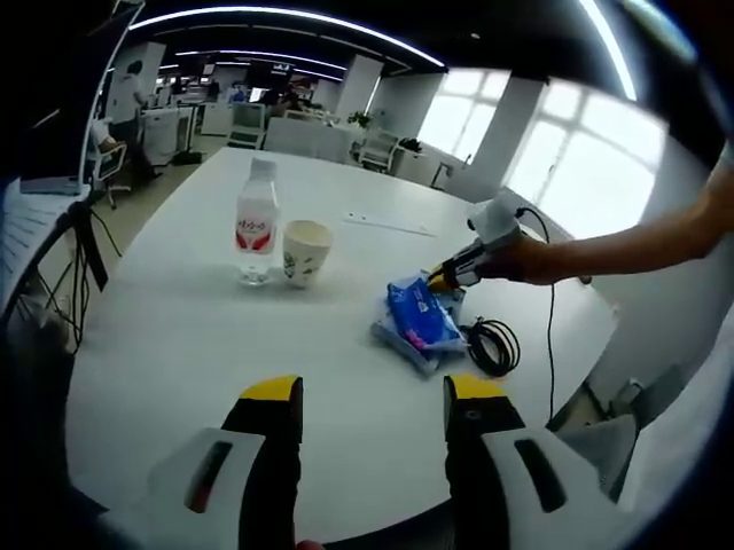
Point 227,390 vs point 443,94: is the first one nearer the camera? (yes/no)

yes

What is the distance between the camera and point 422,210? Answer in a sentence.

From where the picture was taken, point 422,210 is about 0.861 metres away.

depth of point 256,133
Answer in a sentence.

Seen from the camera, point 256,133 lies at a depth of 2.125 metres.

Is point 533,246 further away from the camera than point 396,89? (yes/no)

no

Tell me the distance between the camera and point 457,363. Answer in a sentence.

The depth at point 457,363 is 0.328 metres.

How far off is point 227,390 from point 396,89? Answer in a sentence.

In the real scene, point 396,89 and point 227,390 are separated by 6.663 metres, point to point.

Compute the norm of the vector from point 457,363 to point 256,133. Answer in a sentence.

distance from point 457,363 to point 256,133 is roughly 2.841 metres

